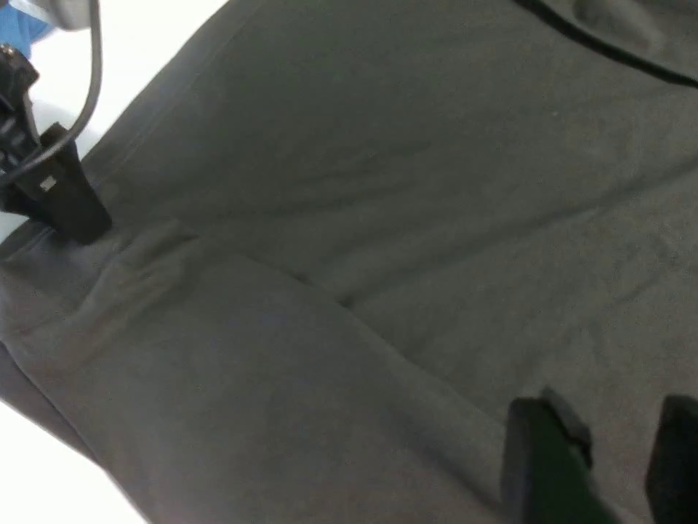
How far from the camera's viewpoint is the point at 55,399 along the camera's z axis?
0.370m

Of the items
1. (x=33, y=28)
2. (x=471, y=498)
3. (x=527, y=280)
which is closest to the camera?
(x=471, y=498)

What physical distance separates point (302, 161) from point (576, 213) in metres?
0.172

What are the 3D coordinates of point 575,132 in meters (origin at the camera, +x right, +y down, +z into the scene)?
(0.138, -0.079, 0.403)

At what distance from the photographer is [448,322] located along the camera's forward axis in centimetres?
35.4

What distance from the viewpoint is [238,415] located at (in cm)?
34.8

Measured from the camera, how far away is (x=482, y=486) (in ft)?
1.016

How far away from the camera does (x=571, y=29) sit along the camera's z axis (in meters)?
0.444

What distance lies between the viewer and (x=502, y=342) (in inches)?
13.55

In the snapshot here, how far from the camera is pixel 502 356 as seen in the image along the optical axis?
34.0 centimetres

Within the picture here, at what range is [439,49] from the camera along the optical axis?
0.455 m

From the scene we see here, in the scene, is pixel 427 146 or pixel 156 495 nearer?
pixel 156 495

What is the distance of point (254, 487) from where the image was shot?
32.9 cm

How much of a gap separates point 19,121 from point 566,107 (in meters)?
0.312

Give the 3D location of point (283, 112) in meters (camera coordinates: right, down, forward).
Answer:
(-0.044, -0.101, 0.449)

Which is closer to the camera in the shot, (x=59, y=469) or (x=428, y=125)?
(x=59, y=469)

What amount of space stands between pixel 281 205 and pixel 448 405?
0.162 m

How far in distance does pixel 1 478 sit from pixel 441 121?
32.7 cm

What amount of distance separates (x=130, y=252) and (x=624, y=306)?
0.288 m

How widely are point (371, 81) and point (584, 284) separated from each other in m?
0.200

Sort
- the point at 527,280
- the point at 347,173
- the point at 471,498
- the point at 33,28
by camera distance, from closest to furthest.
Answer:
the point at 471,498
the point at 527,280
the point at 347,173
the point at 33,28

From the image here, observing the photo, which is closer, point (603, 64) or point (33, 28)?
point (603, 64)

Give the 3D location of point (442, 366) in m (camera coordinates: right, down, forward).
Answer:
(0.049, 0.055, 0.342)
